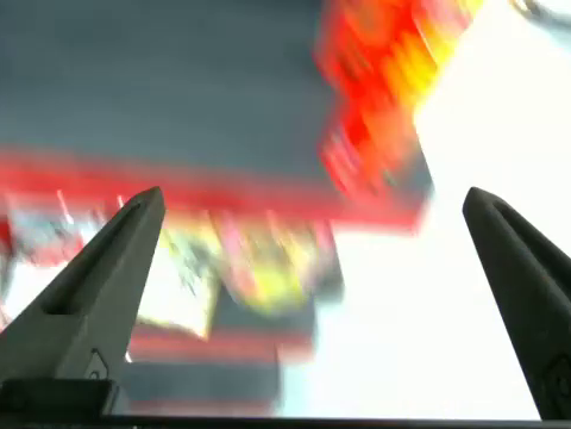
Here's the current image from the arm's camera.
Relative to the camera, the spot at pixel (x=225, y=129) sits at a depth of 14 inches.
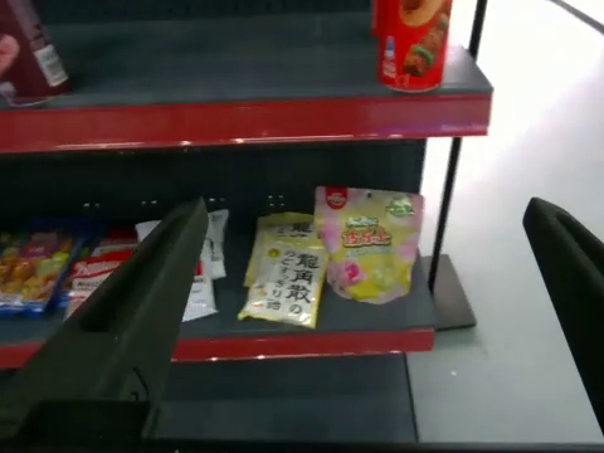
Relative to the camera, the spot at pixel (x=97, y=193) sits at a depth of 35 inches.
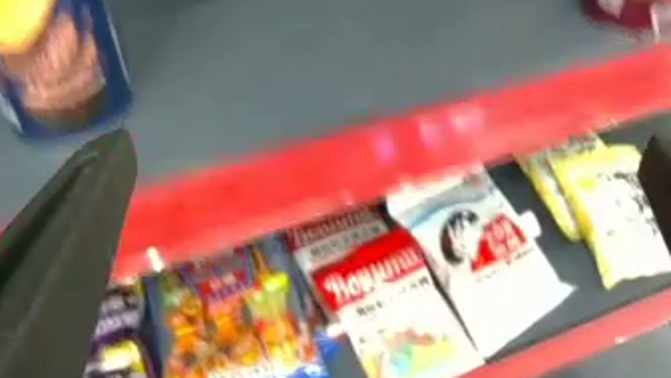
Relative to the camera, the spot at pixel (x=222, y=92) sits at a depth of 14 inches.
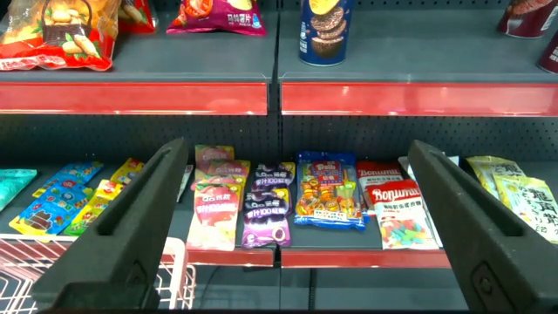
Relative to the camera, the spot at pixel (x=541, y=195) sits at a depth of 28 inches.
